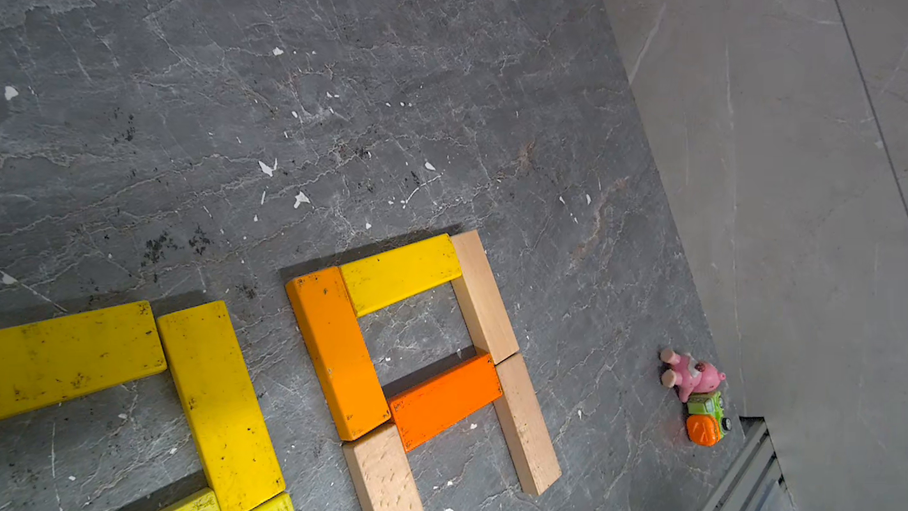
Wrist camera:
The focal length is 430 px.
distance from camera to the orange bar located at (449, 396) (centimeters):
26.9
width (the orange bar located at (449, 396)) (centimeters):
3.0
